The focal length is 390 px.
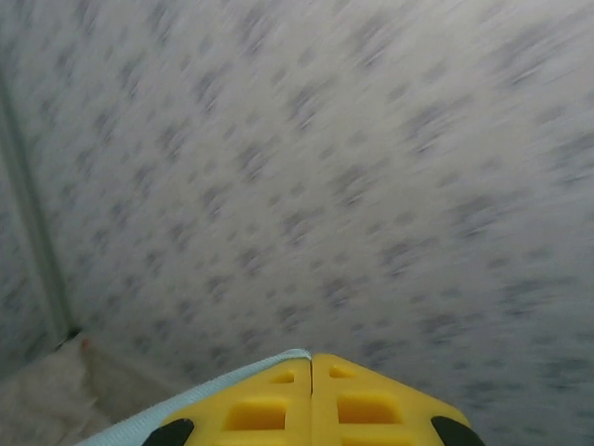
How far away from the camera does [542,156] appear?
0.293 meters

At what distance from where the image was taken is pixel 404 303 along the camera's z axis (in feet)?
1.318

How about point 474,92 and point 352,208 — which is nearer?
point 474,92

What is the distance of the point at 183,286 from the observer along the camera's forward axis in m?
0.569

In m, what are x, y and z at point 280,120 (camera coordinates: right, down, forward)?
(-0.016, -0.102, 0.389)

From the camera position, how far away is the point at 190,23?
15.56 inches

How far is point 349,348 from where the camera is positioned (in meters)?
0.461

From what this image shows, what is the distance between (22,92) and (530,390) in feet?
2.466

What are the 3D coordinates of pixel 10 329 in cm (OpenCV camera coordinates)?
(-51.2, 19.1, 69.4)

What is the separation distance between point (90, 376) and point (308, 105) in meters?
0.604

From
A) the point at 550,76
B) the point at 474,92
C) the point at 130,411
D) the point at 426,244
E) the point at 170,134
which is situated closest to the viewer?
the point at 550,76

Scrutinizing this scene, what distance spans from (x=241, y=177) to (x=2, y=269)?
498 mm

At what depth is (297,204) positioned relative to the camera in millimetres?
418

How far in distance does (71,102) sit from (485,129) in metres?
0.515

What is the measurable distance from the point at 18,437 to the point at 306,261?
51.2cm

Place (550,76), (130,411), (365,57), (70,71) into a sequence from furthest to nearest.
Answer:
1. (130,411)
2. (70,71)
3. (365,57)
4. (550,76)

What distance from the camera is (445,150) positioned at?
0.326m

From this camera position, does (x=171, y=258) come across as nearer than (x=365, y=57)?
No

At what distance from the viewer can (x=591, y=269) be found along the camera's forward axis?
1.002ft

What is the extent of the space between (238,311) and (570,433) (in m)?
0.396

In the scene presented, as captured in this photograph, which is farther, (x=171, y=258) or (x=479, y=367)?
(x=171, y=258)

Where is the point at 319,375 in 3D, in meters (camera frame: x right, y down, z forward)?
(0.005, 0.031, 0.079)

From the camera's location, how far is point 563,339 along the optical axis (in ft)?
1.106
